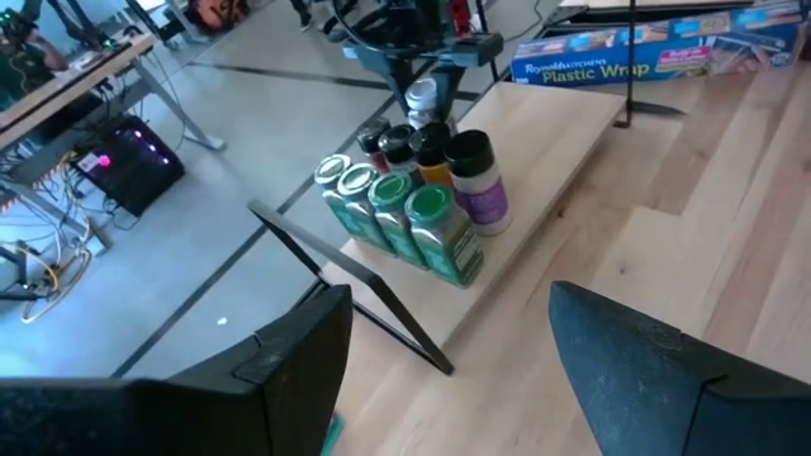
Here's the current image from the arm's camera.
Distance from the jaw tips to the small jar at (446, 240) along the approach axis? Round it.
~9 in.
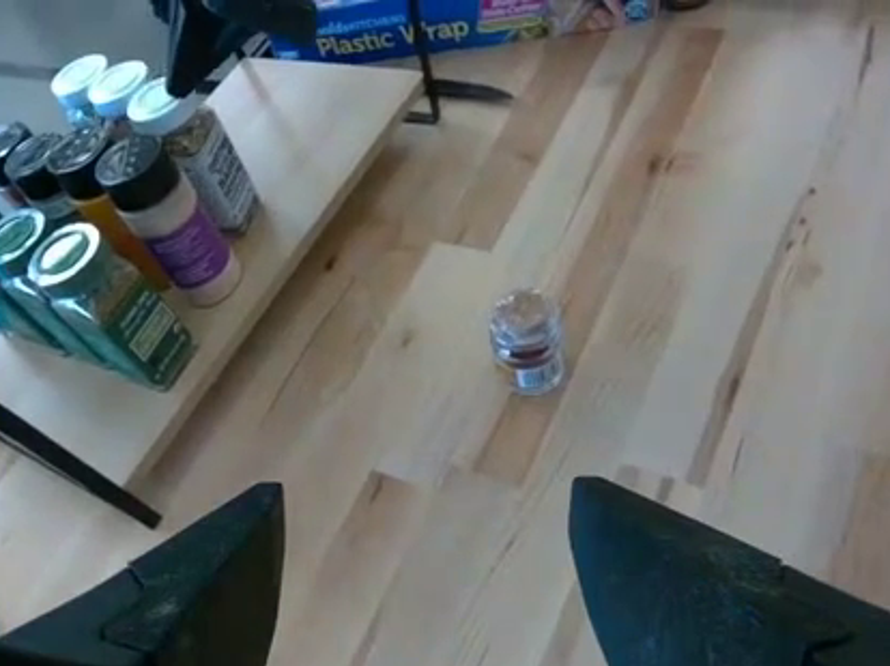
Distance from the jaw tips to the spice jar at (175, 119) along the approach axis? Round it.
~15 in.
